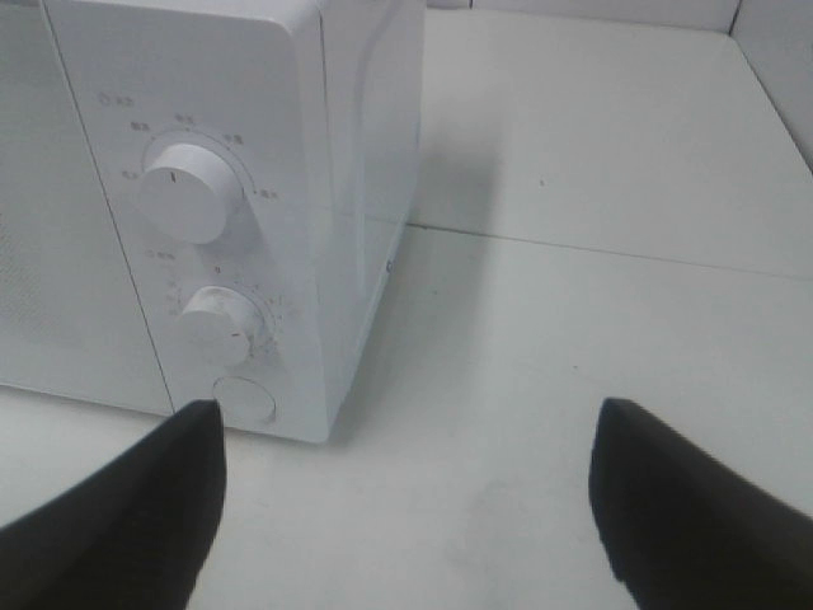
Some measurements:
> To get my fingers lined up with the microwave timer knob seen at (191, 191), which way and how far do I move sideways? Roughly is fine.
For the microwave timer knob seen at (191, 191): 80 millimeters to the left.
> How far forward along the gripper's axis does the microwave timer knob seen at (191, 191) sit relative to the gripper's fingertips? Roughly is fine.
140 millimeters ahead.
> vertical gripper-frame offset to the microwave timer knob seen at (191, 191)? Roughly is fine.
Jog 17 millimeters up.
